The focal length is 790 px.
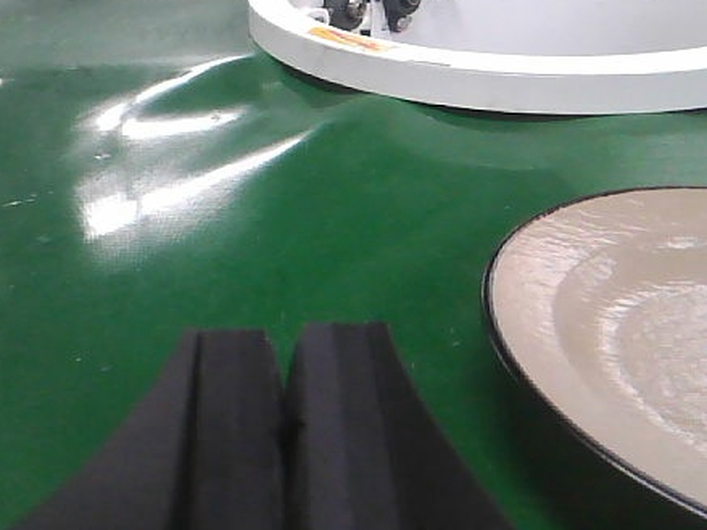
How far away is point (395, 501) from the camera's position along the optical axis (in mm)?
85

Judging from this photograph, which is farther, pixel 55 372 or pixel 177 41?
pixel 177 41

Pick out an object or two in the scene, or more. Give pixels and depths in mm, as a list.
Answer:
- disk (685, 348): 340 mm

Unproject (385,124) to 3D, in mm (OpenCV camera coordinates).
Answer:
(23, -101, 573)

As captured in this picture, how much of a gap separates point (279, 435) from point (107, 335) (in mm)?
287

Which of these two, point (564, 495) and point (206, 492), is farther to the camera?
point (564, 495)

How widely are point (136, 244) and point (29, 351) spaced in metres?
0.098

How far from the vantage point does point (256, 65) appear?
0.696m

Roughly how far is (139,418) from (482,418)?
0.815ft

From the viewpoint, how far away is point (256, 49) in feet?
2.418

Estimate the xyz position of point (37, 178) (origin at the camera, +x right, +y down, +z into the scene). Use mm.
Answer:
(-206, -56, 501)

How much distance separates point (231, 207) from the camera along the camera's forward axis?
1.537 ft

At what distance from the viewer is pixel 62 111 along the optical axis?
1.971 ft

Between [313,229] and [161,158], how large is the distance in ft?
0.468

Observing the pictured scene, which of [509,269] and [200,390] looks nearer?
[200,390]

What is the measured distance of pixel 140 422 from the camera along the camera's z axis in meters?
0.095

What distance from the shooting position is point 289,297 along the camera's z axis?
392 millimetres

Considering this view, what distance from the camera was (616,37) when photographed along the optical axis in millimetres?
1080
